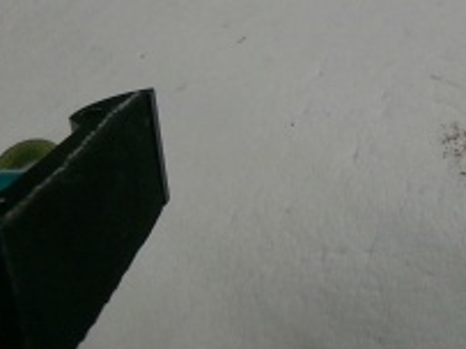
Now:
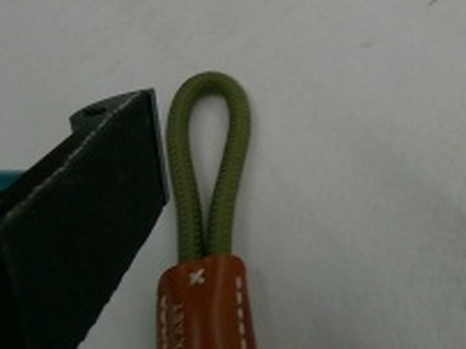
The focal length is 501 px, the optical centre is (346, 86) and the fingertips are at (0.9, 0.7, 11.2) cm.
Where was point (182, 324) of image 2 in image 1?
out of view
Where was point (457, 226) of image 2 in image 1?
[252, 224]
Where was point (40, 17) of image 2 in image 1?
out of view
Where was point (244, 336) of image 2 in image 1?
out of view
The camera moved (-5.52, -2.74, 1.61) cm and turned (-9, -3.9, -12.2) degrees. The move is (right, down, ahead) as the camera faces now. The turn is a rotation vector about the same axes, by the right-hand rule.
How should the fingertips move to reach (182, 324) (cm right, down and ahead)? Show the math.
Match in image 1: out of view, so can't triangulate
Depth ≈ 11.9 cm
Right of the camera = (x − centre x) × depth ÷ focal length = (182 − 346) × 11.9 ÷ 501 = -3.9 cm
Down from the camera = (y − centre y) × depth ÷ focal length = (324 − 86) × 11.9 ÷ 501 = 5.7 cm
From the fingertips = (right, down, depth) − fingertips = (-3.9, 5.7, 11.9) − (0.9, 0.7, 11.2) = (-4.8, 5.0, 0.7) cm
Between the fingers? no
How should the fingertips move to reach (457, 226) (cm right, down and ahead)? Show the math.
Match in image 1: (252, 224)
Lens distortion: small
Corrected for the turn = (252, 224) rotated by (9, 3.9, 12.2) degrees = (271, 123)
Shift in x = 271 − 457 = -186 px
Pixels from centre = 271 − 346 = -75 px
Depth = (focal length × move right − pixels from centre × move ahead) ÷ shift = (501 × (-5.52) − (-75) × 1.61) ÷ (-186) = (-2765.52 − (-120.75)) ÷ (-186) = -2644.77 ÷ (-186) = 14.2 cm
Right of the camera = (x − centre x) × depth ÷ focal length = (457 − 346) × 14.2 ÷ 501 = 3.1 cm
Down from the camera = (y − centre y) × depth ÷ focal length = (226 − 86) × 14.2 ÷ 501 = 4.0 cm
From the fingertips = (right, down, depth) − fingertips = (3.1, 4.0, 14.2) − (0.9, 0.7, 11.2) = (2.2, 3.3, 3.0) cm
Between the fingers? no
